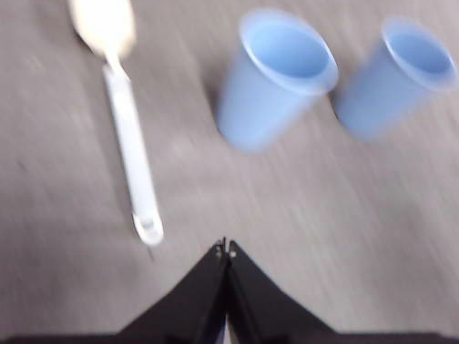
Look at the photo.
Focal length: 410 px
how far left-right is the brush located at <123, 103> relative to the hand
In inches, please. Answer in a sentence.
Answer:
Taken left-right from the claw, the brush located at <123, 103> is located 3.5 inches to the left.
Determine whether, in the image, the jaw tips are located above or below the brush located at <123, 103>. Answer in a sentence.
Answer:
In the image, the jaw tips are below the brush located at <123, 103>.
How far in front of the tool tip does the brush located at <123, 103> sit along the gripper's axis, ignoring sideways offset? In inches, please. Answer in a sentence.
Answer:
The approach depth from the fingertips to the brush located at <123, 103> is about 9.7 inches.
